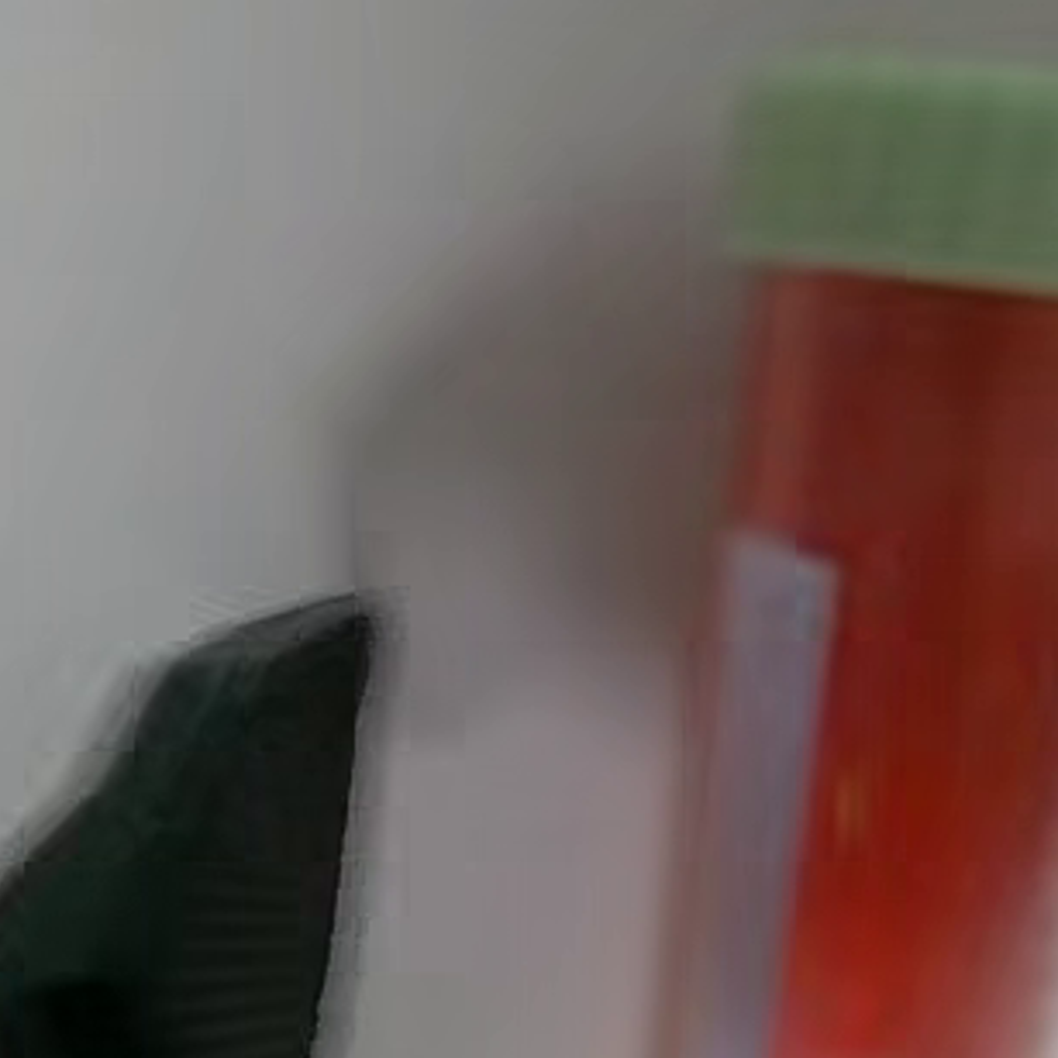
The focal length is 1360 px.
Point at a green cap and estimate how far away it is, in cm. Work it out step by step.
Location: (973, 174)
Edge pixels: (997, 286), (1021, 70)
Apparent span = √((1021 − 997)² + (286 − 70)²) = 217 px
True span ≈ 1.2 cm
Depth = focal length × true span ÷ apparent span = 1360 × 1.2 ÷ 217 = 7.5 cm
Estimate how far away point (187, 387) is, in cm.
10.6
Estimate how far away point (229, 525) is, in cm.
10.8
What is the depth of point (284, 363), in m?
0.10
